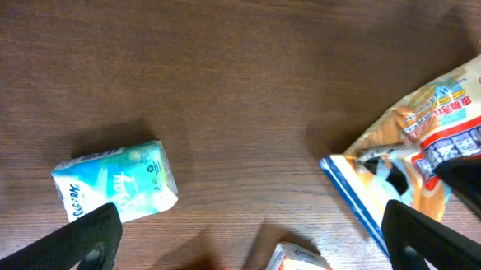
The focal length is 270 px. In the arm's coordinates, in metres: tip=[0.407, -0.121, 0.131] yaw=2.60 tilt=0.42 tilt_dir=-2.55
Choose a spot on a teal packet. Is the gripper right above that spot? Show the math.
Teal packet: pixel (122, 176)
Spot straight below the gripper: (222, 148)
Gap right in the image: about -0.073 m
Gap up in the image: about -0.014 m
Image right, in the arm's axes = (cos(yaw), sin(yaw)) = (cos(2.60), sin(2.60)) = (-0.857, 0.516)
Image up, in the arm's axes = (-sin(yaw), cos(yaw)) = (-0.516, -0.857)
Move = gap right * image right + gap up * image up = -0.073 * (-0.857, 0.516) + (-0.014) * (-0.516, -0.857) = (0.070, -0.026) m
New position = tip + move = (0.407, -0.121) + (0.070, -0.026) = (0.477, -0.147) m
Length of the move = sqrt(0.070^2 + (-0.026)^2) = 0.075 m
Lined up (within 0.02 m)? 0.075 >= 0.02, so no
